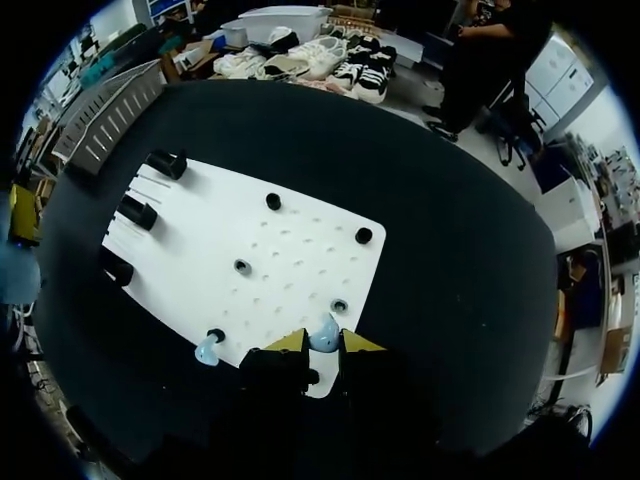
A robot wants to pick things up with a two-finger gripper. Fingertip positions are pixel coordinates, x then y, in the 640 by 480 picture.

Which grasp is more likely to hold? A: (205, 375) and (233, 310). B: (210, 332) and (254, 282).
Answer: A

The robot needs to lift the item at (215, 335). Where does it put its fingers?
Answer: [[196, 345], [236, 342]]

